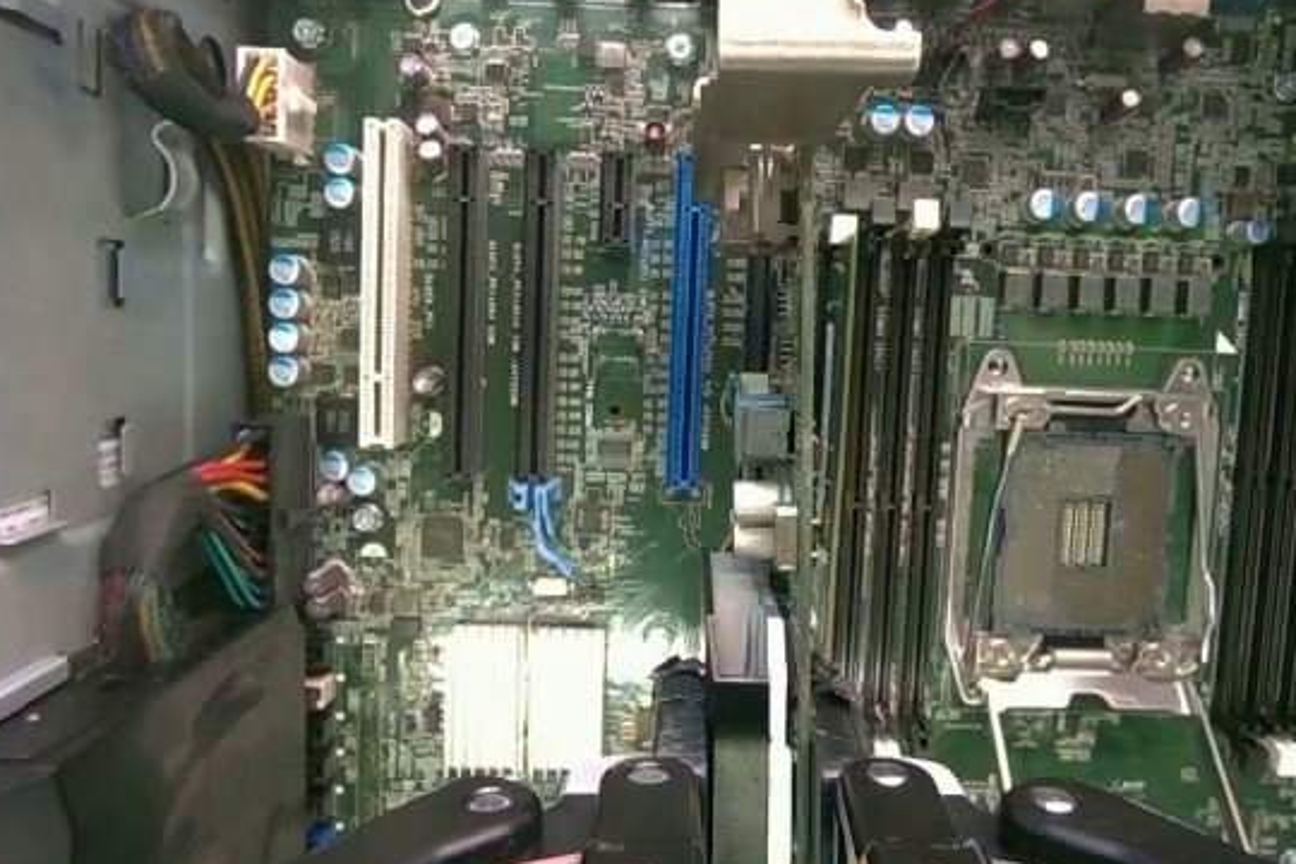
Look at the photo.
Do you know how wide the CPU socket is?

Edge to edge, the CPU socket spans 7.6cm.

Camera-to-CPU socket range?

In this image, the depth of the CPU socket is roughly 27.0cm.

